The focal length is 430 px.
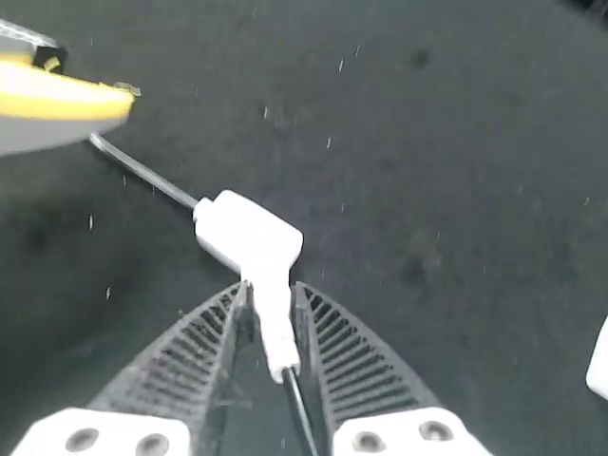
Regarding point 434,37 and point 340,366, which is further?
point 434,37

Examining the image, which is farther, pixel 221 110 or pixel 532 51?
pixel 532 51

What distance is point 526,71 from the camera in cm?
29.3

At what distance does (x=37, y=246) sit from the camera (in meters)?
0.209

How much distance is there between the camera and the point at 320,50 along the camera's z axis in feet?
0.897

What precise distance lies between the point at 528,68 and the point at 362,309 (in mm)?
206

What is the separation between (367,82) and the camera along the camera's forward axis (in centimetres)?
27.1

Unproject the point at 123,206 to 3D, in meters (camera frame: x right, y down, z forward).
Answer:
(-0.090, -0.008, 0.221)

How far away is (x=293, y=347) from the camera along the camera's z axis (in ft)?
0.391

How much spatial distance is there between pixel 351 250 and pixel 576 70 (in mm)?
215

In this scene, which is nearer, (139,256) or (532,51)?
(139,256)

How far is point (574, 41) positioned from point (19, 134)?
35.0 cm

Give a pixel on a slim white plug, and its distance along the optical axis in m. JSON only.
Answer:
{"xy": [276, 333], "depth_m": 0.121}

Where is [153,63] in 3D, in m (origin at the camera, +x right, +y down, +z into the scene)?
(-0.084, -0.092, 0.251)

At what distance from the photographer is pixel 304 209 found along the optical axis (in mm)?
235

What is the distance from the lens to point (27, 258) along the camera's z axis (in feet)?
0.675

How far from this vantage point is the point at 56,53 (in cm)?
18.7

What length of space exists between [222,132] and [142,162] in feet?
0.153
